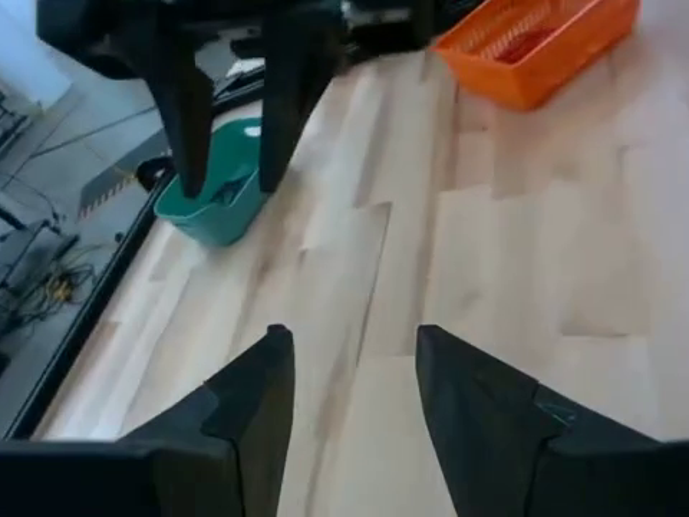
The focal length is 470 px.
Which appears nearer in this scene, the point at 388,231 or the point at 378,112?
the point at 388,231

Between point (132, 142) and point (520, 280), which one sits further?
point (132, 142)

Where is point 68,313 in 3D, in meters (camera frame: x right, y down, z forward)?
(-1.457, 0.291, 2.343)

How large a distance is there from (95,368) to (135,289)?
10.4 centimetres

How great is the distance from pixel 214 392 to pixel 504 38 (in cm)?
50.6

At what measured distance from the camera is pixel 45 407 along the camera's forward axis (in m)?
0.471

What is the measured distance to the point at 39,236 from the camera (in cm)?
317.5

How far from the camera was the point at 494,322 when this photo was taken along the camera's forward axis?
1.017 feet

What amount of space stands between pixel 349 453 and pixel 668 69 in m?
0.377

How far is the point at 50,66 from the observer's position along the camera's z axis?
523.0 cm

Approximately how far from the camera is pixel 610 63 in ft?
1.347

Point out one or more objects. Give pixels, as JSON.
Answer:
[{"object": "orange mesh basket", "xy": [556, 65]}]

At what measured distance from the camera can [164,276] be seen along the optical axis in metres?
0.526

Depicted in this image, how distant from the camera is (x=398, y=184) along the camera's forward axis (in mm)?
439

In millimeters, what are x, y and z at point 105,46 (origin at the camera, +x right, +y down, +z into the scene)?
(-123, -109, 230)

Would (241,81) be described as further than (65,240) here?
No

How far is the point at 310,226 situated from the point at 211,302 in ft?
0.410

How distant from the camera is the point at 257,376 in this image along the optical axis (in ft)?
0.251
